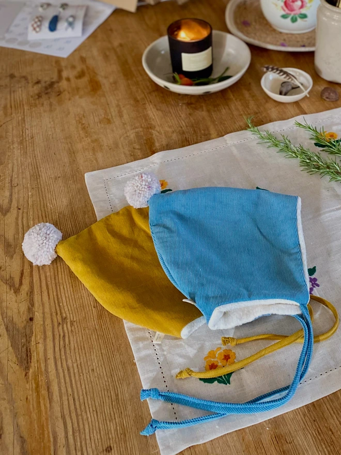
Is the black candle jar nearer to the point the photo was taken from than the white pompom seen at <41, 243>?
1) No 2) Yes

1)

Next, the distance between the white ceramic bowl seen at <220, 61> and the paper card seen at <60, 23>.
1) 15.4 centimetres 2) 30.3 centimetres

2)

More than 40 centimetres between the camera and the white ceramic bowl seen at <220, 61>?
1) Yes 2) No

1)

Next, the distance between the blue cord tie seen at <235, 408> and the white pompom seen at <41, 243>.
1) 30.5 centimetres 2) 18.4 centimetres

1)

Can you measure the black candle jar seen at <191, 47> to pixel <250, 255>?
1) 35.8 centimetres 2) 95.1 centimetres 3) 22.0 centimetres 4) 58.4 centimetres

1)

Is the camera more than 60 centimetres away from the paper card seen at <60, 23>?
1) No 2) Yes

2)

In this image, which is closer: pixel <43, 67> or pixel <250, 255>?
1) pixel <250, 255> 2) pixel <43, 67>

1)

